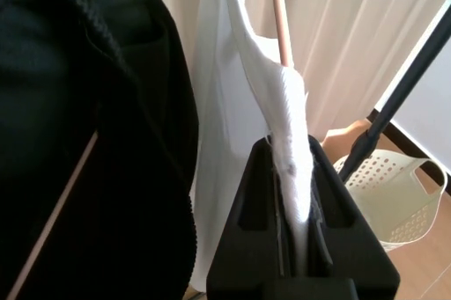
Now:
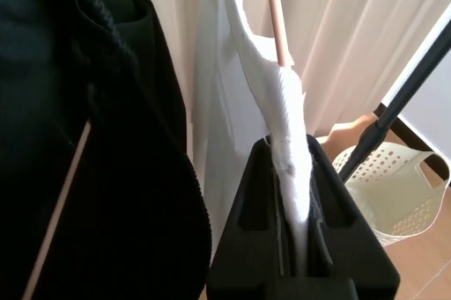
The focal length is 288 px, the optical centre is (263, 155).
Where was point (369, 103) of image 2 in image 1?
[363, 107]
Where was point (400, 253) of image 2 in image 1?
[398, 260]
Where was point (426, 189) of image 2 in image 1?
[422, 195]
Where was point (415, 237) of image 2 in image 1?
[413, 244]
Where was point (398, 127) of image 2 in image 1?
[392, 133]
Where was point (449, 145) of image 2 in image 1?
[444, 150]
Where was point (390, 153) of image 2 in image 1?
[386, 160]
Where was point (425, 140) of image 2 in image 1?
[420, 146]
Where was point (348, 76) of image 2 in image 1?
[342, 85]
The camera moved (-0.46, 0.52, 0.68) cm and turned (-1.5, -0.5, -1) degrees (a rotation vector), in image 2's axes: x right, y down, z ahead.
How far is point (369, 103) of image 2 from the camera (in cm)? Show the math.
Match in image 1: (363, 107)
Lens distortion: small
Corrected for the turn = (363, 107) rotated by (1.5, 0.5, 1) degrees = (367, 101)
Shift in x = 367 − 369 = -2 px, too small to triangulate
Depth ≈ 145.9 cm
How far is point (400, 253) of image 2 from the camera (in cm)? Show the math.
Match in image 1: (398, 260)
Lens distortion: small
Corrected for the turn = (398, 260) rotated by (1.5, 0.5, 1) degrees = (398, 254)
Shift in x = 398 − 400 = -2 px, too small to triangulate
Depth ≈ 117.5 cm
